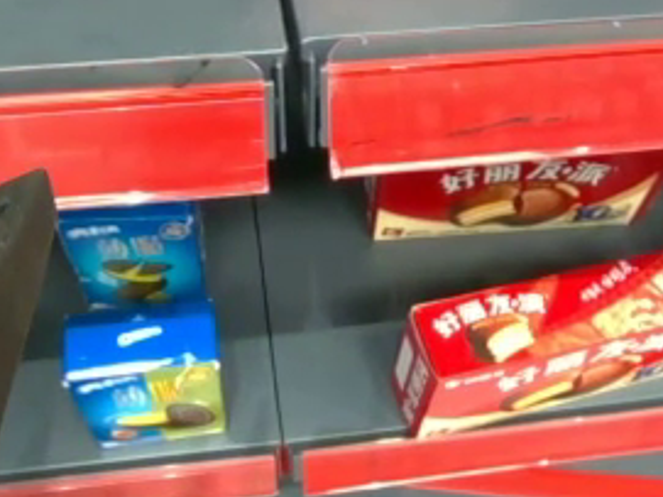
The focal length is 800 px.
(1) Does the dark blue cracker box located at (143, 356) have a width above 20cm? Answer yes or no.
Solution: no
(2) Relative to the red box located at (527, 346), how far left/right, up/down and forward/back is the dark blue cracker box located at (143, 356), using the camera's directions? Use cm.
Solution: 26.6 to the left, 0.0 down, 4.0 back
